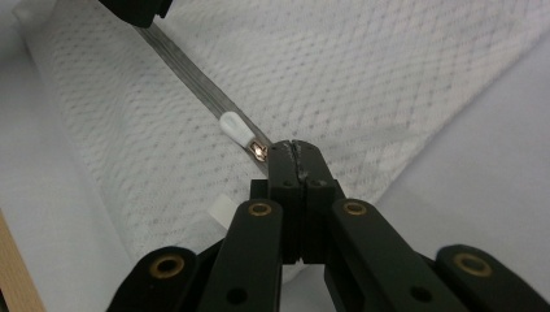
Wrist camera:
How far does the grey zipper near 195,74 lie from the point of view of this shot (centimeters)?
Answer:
16.6 cm or so.
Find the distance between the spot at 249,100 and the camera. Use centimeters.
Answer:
Roughly 15.0 cm.
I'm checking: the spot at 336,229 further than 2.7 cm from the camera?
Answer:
yes
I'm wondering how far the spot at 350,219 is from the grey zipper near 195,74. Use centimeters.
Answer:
About 13.4 cm apart.
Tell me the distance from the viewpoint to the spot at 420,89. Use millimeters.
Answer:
132 mm.
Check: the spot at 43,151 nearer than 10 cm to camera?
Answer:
no
